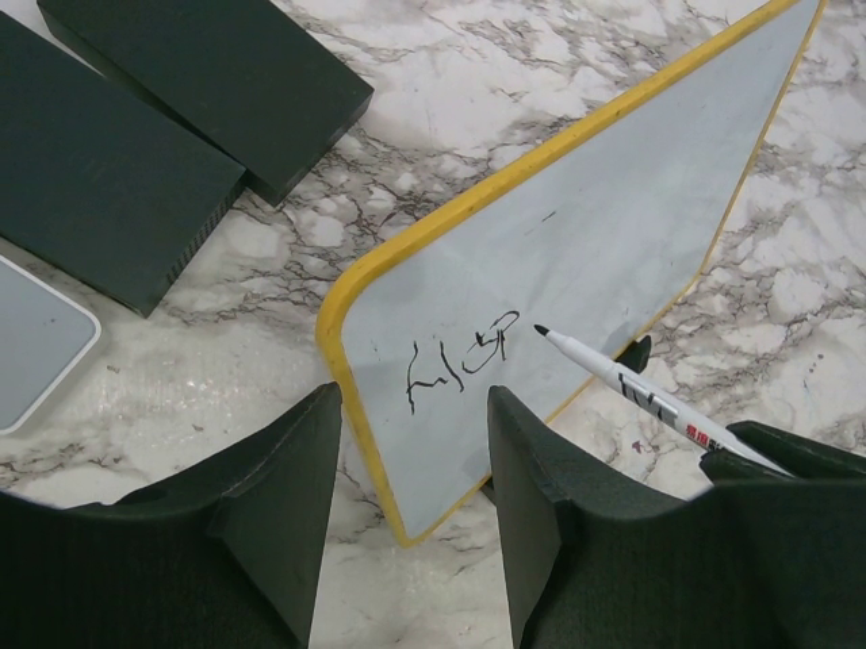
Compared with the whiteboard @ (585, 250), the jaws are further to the left in the image.
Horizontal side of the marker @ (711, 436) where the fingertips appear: left
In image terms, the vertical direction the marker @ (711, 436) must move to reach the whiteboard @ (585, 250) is up.
